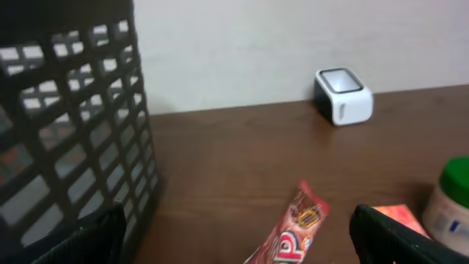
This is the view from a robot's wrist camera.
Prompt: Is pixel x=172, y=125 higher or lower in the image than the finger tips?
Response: higher

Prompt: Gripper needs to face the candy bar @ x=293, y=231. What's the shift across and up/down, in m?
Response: 0.064 to the right, 0.142 down

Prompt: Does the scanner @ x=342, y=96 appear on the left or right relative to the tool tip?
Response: right

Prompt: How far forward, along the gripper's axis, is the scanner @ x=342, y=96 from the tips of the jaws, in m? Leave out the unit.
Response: 0.380

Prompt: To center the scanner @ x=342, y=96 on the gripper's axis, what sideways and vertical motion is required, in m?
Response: 0.209 to the right, 0.070 down

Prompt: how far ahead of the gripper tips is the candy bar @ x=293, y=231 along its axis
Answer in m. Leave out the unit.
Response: 0.117

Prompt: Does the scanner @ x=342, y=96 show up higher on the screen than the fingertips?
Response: yes

